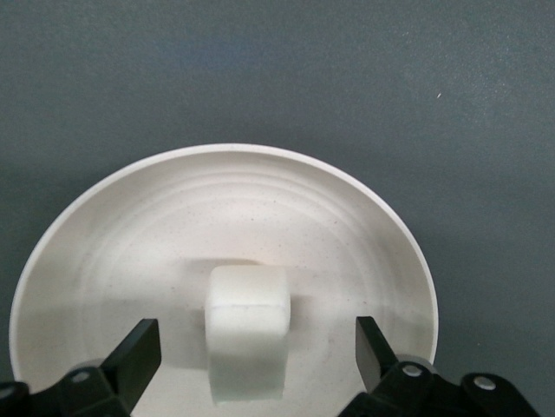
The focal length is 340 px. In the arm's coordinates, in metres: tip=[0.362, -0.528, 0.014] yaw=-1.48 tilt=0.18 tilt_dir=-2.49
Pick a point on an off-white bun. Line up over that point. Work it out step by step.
Off-white bun: pixel (247, 304)
Spot straight below the gripper: (259, 339)
Offset right in the image ~ -0.005 m
Offset up in the image ~ 0.028 m
Image right, in the arm's axes = (cos(yaw), sin(yaw)) = (cos(-1.48), sin(-1.48)) = (0.091, -0.996)
Image up, in the arm's axes = (-sin(yaw), cos(yaw)) = (0.996, 0.091)
Move = offset right * image right + offset up * image up = -0.005 * (0.091, -0.996) + 0.028 * (0.996, 0.091) = (0.027, 0.008) m
Goal = tip + move = (0.362, -0.528) + (0.027, 0.008) = (0.389, -0.520) m
Distance to move = sqrt(0.027**2 + 0.008**2) = 0.028 m
Already lined up (within 0.02 m)? 0.028 >= 0.02, so no
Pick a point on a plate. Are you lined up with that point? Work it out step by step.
Plate: pixel (347, 226)
Spot straight below the gripper: (259, 339)
Offset right in the image ~ 0.046 m
Offset up in the image ~ 0.052 m
Image right, in the arm's axes = (cos(yaw), sin(yaw)) = (cos(-1.48), sin(-1.48)) = (0.091, -0.996)
Image up, in the arm's axes = (-sin(yaw), cos(yaw)) = (0.996, 0.091)
Move = offset right * image right + offset up * image up = 0.046 * (0.091, -0.996) + 0.052 * (0.996, 0.091) = (0.056, -0.041) m
Goal = tip + move = (0.362, -0.528) + (0.056, -0.041) = (0.418, -0.569) m
Distance to move = sqrt(0.056**2 + (-0.041)**2) = 0.069 m
Lined up (within 0.02 m)? 0.069 >= 0.02, so no
